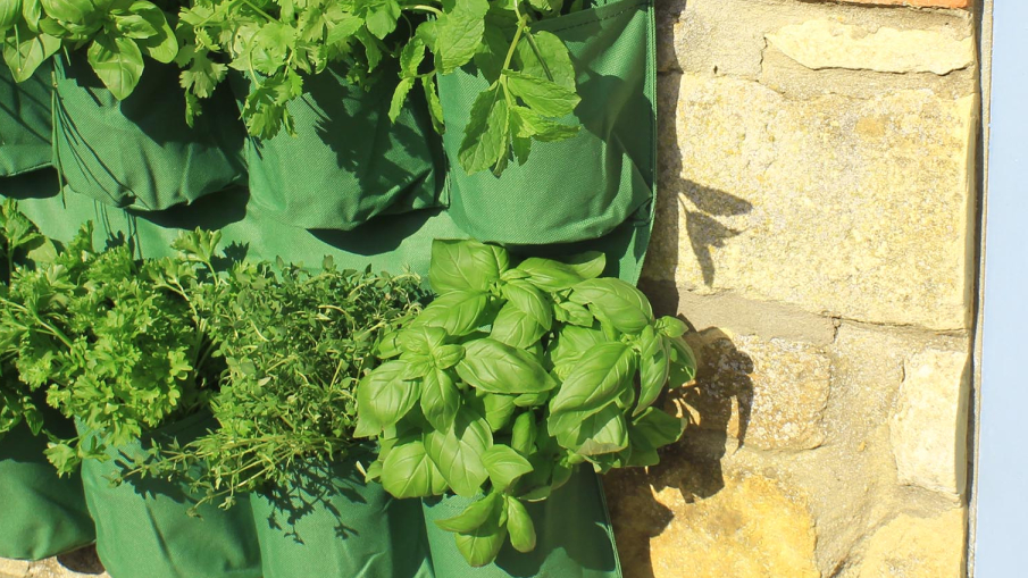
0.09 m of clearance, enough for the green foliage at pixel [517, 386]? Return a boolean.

false

